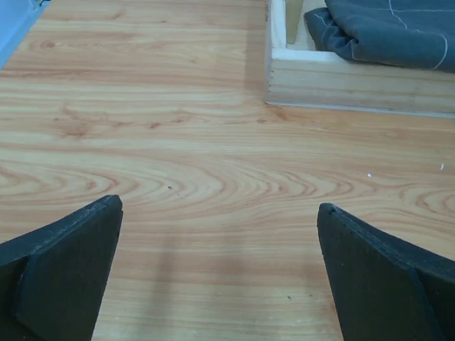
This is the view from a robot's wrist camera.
With respect to the gripper tips, the lateral displacement of the grey cloth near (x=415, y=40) is 0.14 m to the right.
Moving straight along its axis, the tool tip reaches the level of the grey cloth after 0.16 m.
